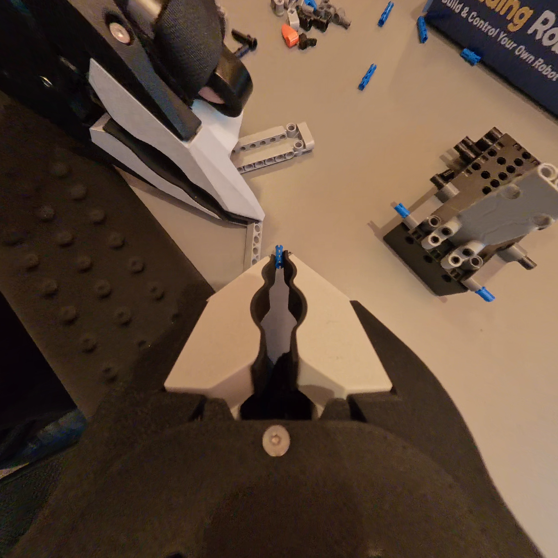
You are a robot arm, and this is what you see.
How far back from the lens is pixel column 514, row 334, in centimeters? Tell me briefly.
Estimated at 16.0 cm.
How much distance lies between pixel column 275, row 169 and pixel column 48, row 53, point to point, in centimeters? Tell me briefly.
Close to 12.5 cm.
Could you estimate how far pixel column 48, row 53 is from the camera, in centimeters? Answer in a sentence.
It's roughly 8.9 cm from the lens.
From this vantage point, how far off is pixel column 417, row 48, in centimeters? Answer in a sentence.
Pixel column 417, row 48 sits about 20.1 cm away.
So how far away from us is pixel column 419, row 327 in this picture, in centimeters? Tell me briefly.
Maybe 16.0 cm.
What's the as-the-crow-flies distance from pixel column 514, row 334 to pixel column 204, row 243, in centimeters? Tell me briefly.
~22.4 cm
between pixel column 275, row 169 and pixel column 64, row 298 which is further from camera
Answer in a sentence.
Pixel column 275, row 169 sits farther back.
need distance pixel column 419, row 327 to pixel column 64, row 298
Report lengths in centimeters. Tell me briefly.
About 22.7 cm, straight-line.
